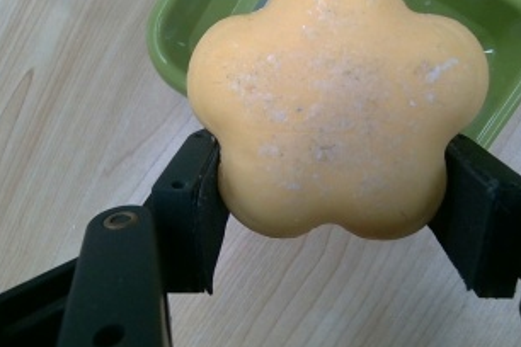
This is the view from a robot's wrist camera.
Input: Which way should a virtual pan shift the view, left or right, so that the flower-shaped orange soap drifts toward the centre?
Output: right
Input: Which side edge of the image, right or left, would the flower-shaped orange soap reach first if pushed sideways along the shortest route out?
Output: right
